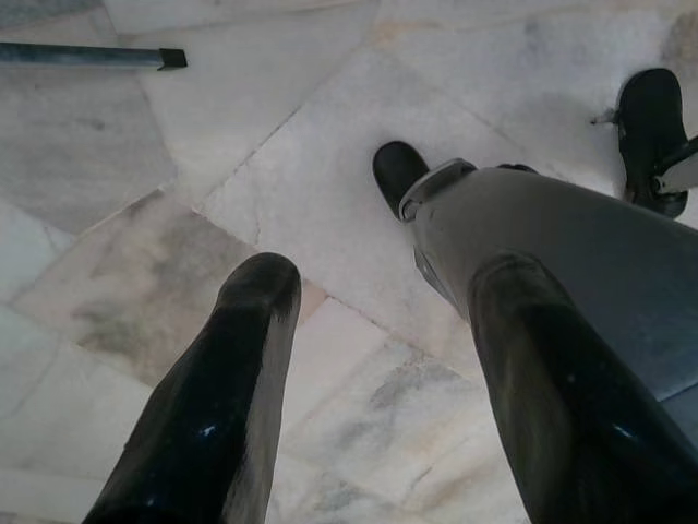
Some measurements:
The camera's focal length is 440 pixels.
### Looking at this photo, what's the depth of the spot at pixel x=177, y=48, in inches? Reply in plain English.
The range from the camera to the spot at pixel x=177, y=48 is 20.7 in.

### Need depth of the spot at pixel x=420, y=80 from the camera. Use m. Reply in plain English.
The distance from the camera to the spot at pixel x=420, y=80 is 0.546 m.

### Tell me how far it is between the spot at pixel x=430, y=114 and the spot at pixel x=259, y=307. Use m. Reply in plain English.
The distance from the spot at pixel x=430, y=114 to the spot at pixel x=259, y=307 is 0.535 m.

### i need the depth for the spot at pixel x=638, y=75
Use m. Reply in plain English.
The depth of the spot at pixel x=638, y=75 is 0.535 m.

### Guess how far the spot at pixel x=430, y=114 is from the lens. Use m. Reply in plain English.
The spot at pixel x=430, y=114 is at a depth of 0.558 m.

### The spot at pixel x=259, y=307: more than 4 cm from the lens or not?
Yes.

